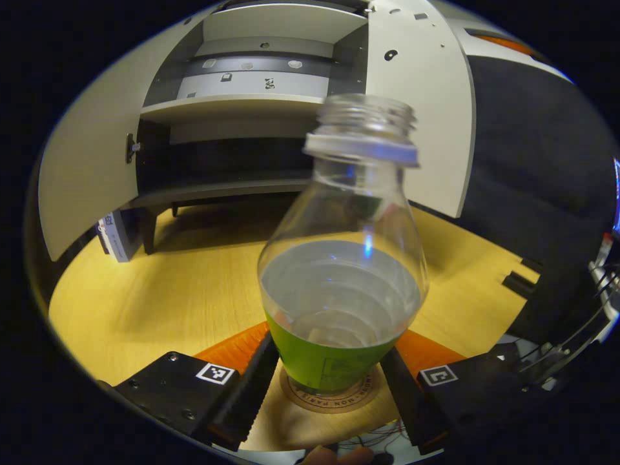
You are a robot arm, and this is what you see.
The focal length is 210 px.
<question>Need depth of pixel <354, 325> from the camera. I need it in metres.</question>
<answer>0.061 m</answer>
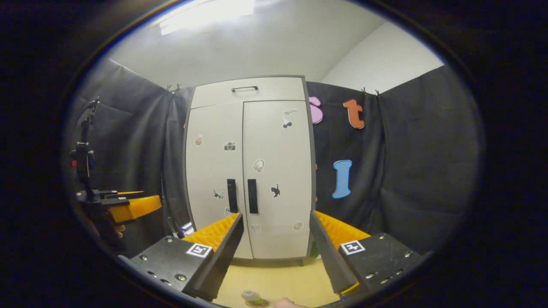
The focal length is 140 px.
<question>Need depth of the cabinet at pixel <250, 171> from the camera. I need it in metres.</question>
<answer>0.480 m</answer>
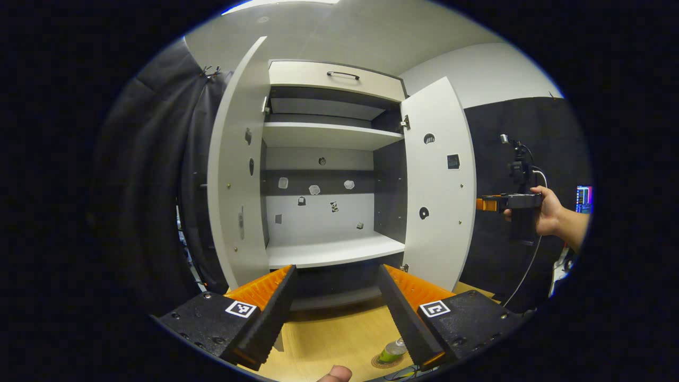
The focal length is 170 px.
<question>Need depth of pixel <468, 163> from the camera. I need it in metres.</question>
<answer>0.302 m</answer>
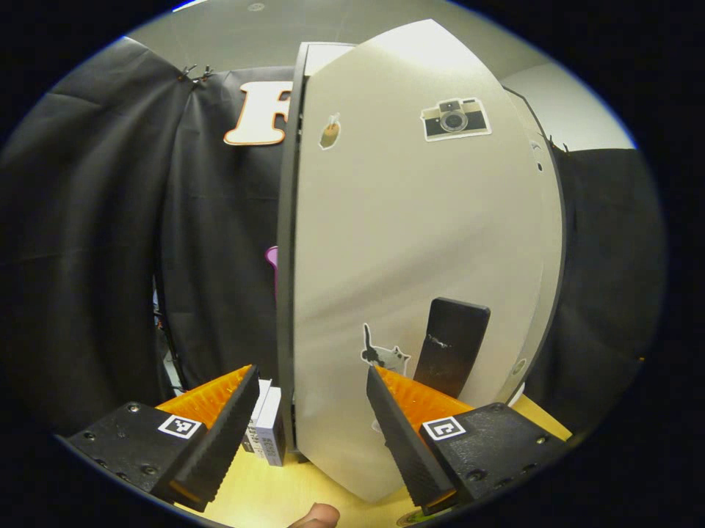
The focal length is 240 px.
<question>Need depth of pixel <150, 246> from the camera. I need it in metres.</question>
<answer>0.446 m</answer>
